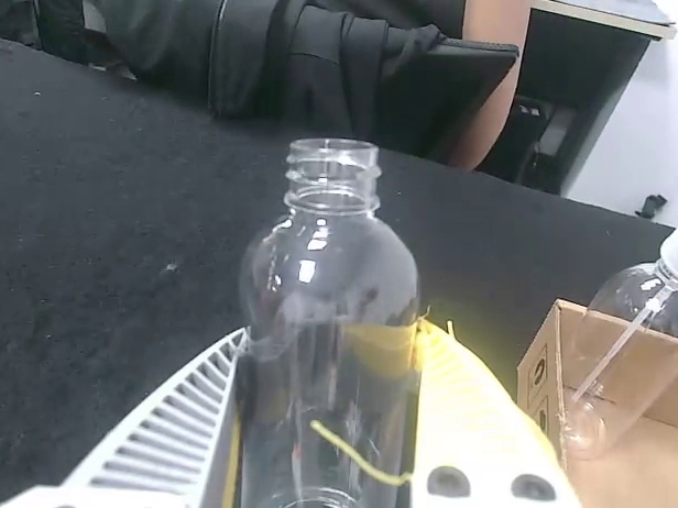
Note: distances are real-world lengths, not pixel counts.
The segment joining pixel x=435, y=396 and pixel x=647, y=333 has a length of 143 mm.
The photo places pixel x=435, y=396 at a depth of 98 mm.
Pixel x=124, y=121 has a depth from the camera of 406 mm.
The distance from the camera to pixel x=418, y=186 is 396 mm.
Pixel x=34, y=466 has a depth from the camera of 193 mm.
